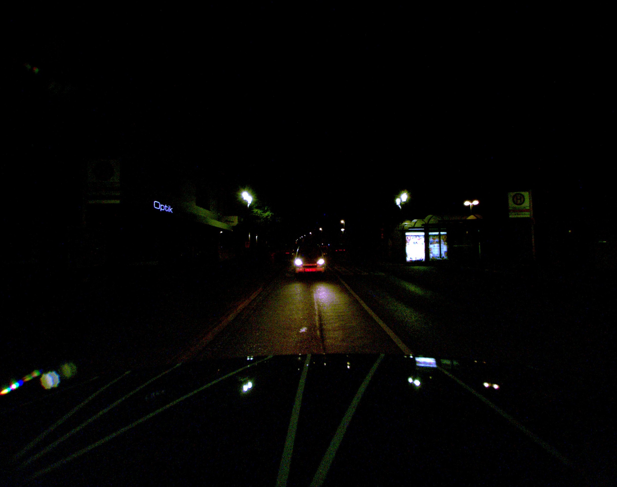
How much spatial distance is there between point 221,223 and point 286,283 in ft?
39.0

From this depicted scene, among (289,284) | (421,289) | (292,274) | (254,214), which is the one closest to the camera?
(421,289)

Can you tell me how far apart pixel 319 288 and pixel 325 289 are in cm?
36

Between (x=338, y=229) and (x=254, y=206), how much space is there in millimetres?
54461

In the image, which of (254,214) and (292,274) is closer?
(292,274)

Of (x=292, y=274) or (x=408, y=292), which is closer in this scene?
(x=408, y=292)

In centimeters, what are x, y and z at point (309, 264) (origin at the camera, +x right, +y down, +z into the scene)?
(-1, 86, 991)

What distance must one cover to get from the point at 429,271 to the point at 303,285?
7.20 m

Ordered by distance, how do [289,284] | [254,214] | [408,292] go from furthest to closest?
[254,214] → [289,284] → [408,292]

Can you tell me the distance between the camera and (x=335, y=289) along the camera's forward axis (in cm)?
791

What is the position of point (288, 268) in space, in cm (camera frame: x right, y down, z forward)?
(-149, 159, 1507)

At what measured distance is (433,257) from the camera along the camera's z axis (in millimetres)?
19257

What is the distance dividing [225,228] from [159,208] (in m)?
7.46

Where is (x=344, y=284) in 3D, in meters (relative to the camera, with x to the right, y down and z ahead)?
(1.42, 1.56, 8.87)

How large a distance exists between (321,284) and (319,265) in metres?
1.25

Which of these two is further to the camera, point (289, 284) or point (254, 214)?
point (254, 214)

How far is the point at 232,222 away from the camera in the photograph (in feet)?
61.0

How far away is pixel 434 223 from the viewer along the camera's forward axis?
10815mm

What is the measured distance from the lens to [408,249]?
1381cm

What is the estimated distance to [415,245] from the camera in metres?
13.8

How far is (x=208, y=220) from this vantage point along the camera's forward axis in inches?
549

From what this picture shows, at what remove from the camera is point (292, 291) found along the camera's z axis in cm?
779

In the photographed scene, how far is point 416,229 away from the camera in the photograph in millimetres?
12284
